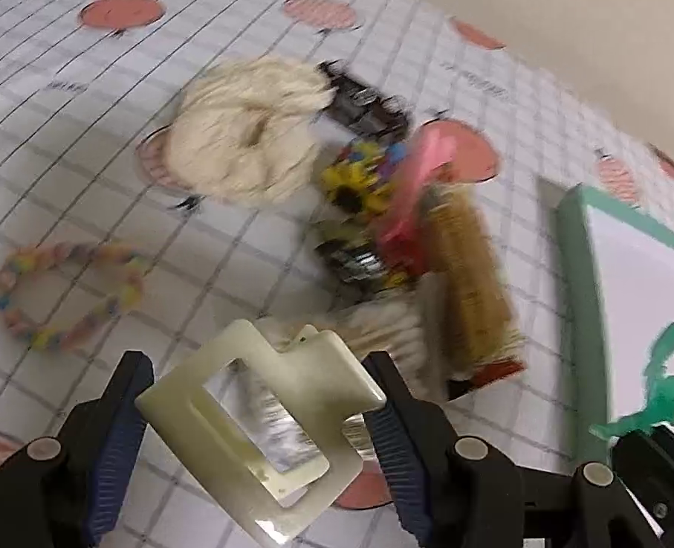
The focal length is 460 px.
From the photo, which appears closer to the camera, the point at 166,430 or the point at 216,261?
the point at 166,430

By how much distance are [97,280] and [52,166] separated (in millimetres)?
82

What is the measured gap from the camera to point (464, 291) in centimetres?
18.3

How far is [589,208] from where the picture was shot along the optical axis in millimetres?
315

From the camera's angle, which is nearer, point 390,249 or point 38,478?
point 38,478

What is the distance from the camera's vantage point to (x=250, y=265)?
8.93 inches

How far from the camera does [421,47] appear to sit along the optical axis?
1.253 ft

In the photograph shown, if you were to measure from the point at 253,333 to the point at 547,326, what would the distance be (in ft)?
0.736

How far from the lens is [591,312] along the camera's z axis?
255mm

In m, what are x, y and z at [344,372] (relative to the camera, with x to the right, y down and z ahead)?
(0.002, 0.023, 0.106)

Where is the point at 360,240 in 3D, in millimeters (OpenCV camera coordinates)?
(11, -15, 211)

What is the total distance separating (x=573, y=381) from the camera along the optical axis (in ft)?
0.830

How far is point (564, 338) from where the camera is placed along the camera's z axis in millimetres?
267

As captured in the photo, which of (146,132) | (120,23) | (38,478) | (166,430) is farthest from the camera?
(120,23)

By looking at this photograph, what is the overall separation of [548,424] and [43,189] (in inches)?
12.38

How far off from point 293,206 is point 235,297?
6.6 centimetres

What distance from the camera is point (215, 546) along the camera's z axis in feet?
0.527

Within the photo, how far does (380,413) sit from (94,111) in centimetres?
25.1

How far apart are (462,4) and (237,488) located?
1.713ft

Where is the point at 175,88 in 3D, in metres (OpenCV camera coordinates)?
(-0.105, -0.124, 0.272)

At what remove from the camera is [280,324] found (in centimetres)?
21.5

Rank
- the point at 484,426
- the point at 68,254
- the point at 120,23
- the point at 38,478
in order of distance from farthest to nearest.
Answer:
1. the point at 120,23
2. the point at 484,426
3. the point at 68,254
4. the point at 38,478

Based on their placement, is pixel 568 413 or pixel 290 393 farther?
pixel 568 413
